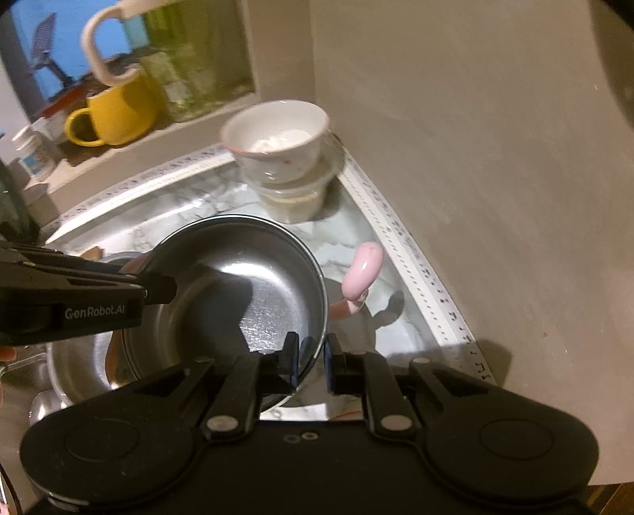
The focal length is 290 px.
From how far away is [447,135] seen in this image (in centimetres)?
15.8

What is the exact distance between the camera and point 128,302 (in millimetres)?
122

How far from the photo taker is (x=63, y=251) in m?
0.354

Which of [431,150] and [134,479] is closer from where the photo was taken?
[134,479]

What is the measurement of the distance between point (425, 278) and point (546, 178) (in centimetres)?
15.6

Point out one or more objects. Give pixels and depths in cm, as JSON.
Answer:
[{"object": "steel plate", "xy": [79, 368], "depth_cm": 26.0}, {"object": "white flowered bowl", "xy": [277, 138], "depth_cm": 33.1}, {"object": "steel bowl", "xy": [237, 285], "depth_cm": 18.7}, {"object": "pink handle", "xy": [363, 269], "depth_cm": 15.2}]

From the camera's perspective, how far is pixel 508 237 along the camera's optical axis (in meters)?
0.138

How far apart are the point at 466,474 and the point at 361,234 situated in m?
0.307

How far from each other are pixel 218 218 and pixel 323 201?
0.694 feet

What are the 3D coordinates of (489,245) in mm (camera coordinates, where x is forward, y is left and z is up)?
(158, -111, 14)

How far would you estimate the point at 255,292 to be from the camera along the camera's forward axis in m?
0.185

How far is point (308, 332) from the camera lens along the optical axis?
0.548 ft

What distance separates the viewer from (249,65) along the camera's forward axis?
318 mm

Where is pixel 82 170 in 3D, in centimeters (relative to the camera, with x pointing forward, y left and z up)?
(29.5, 31.0, 13.3)

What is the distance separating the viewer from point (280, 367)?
0.100m

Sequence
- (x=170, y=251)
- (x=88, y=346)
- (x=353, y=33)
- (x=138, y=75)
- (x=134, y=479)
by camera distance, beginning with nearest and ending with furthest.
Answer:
1. (x=134, y=479)
2. (x=170, y=251)
3. (x=353, y=33)
4. (x=138, y=75)
5. (x=88, y=346)

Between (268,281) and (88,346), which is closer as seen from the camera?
(268,281)

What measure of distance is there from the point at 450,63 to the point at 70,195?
0.462m
